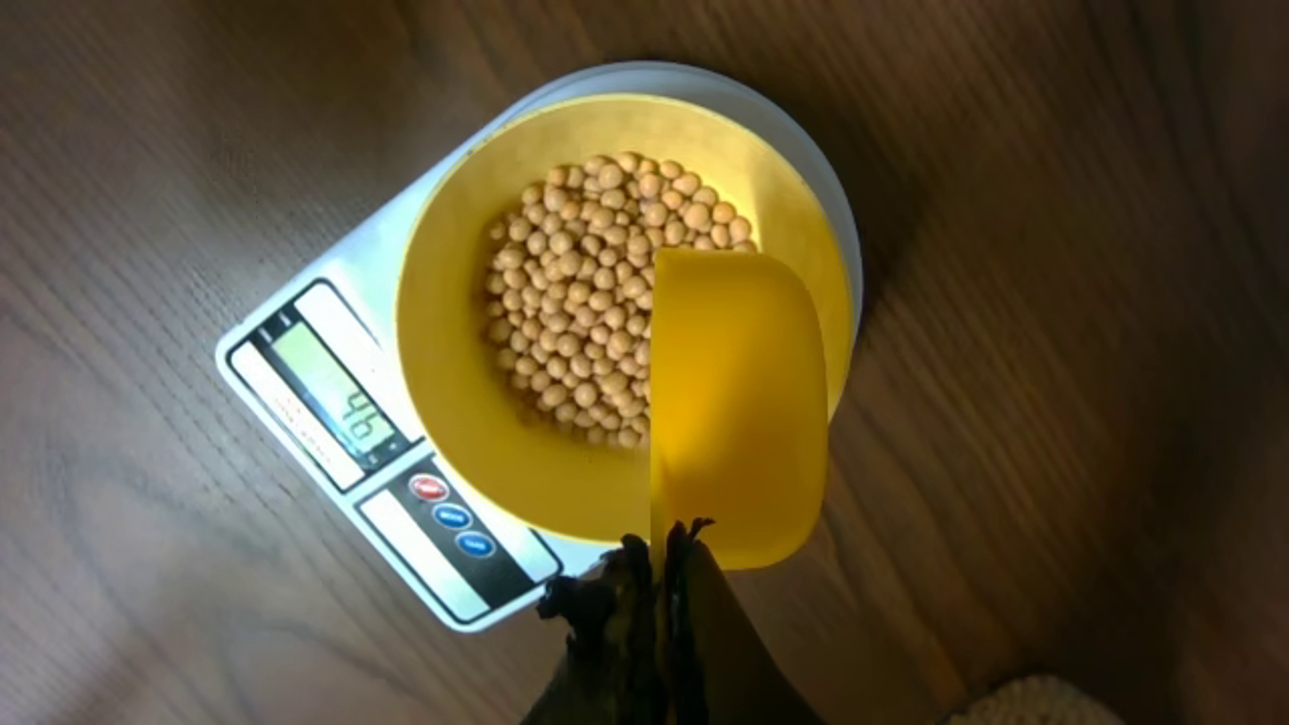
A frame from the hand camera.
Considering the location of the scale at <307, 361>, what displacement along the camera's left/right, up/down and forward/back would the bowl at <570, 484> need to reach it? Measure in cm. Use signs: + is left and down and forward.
(9.9, -3.7, 3.6)
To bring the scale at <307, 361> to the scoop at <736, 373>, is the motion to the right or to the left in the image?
right
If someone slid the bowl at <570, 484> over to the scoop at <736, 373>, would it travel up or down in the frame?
up
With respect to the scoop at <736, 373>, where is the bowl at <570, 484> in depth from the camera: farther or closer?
farther
